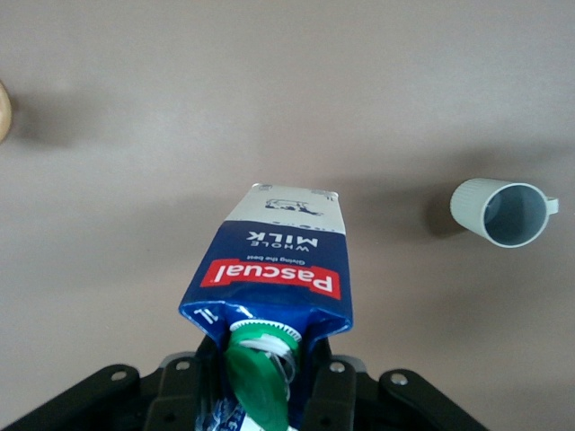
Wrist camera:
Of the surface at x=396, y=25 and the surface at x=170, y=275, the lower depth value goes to the surface at x=396, y=25.
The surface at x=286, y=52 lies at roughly 48 cm from the camera.
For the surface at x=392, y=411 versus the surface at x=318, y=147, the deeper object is the surface at x=318, y=147.
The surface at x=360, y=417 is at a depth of 11 cm.
